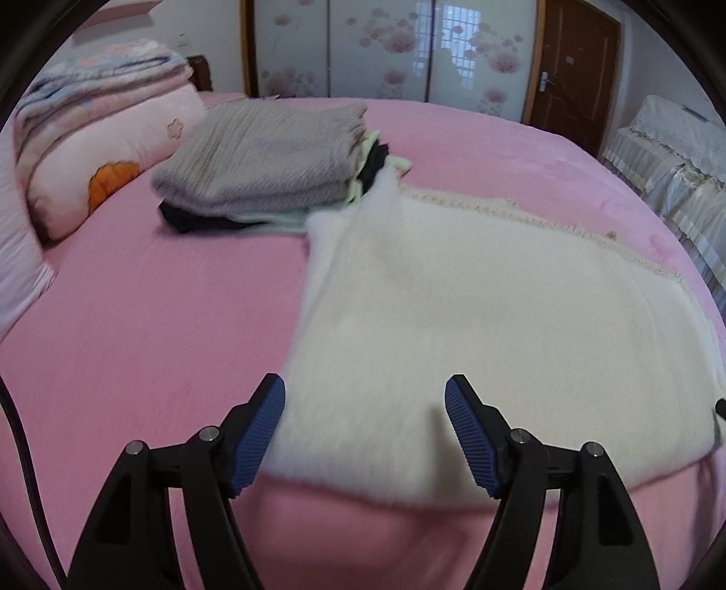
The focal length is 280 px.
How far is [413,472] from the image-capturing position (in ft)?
0.412

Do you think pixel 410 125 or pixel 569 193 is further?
pixel 410 125

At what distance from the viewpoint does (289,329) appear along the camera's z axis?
0.199 m

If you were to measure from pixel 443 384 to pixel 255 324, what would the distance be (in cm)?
14.0

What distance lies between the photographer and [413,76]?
1.377 meters

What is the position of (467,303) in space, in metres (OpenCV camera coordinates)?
(0.080, -0.004, 0.203)

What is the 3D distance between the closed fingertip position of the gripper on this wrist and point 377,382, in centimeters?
3.0

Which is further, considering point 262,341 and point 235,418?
point 262,341

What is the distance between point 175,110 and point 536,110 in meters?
2.693

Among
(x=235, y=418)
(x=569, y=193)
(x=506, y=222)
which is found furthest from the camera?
(x=569, y=193)

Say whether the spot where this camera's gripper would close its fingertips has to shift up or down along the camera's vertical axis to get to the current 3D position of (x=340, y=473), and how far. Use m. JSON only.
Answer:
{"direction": "down", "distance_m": 0.050}

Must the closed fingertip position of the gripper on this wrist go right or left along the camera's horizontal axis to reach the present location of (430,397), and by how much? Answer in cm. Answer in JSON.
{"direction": "right", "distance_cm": 3.9}

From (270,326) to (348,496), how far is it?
130 millimetres

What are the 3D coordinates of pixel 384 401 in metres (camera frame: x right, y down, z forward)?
(0.012, 0.052, 0.150)

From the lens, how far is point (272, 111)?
0.346m

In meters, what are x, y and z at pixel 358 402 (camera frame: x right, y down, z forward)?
(-0.002, 0.052, 0.148)

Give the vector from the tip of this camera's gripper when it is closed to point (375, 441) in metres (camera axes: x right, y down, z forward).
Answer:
(0.007, 0.035, 0.004)

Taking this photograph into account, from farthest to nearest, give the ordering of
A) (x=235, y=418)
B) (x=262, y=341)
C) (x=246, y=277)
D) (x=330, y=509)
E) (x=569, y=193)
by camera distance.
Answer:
(x=569, y=193) → (x=246, y=277) → (x=262, y=341) → (x=330, y=509) → (x=235, y=418)

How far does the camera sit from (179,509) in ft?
0.347

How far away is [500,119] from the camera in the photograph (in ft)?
3.200

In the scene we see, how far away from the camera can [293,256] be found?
10.07 inches

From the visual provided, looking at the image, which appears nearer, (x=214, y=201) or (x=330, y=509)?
(x=330, y=509)

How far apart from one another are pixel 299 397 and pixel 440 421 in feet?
0.261

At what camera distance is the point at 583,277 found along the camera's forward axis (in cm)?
22.3

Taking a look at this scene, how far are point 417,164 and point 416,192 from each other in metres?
0.181

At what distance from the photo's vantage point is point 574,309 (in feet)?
0.652

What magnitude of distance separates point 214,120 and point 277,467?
42.6cm
